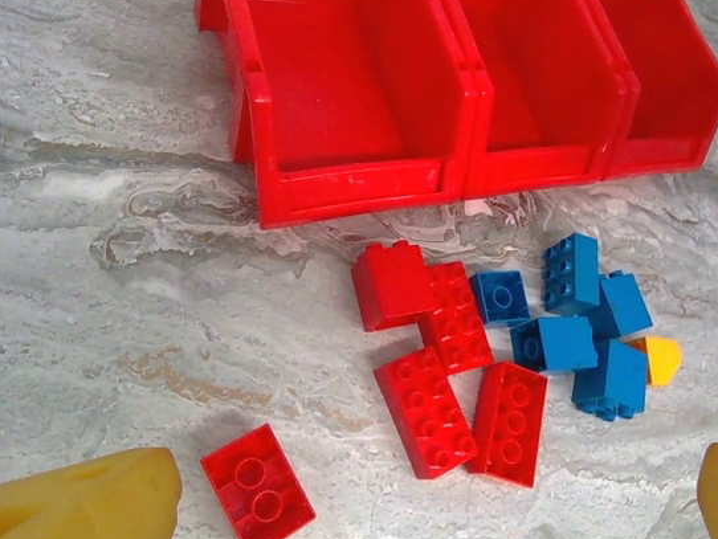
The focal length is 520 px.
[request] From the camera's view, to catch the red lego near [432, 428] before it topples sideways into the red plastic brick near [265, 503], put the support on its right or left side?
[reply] left
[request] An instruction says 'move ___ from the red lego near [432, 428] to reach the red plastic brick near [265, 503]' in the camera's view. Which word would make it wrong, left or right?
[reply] right
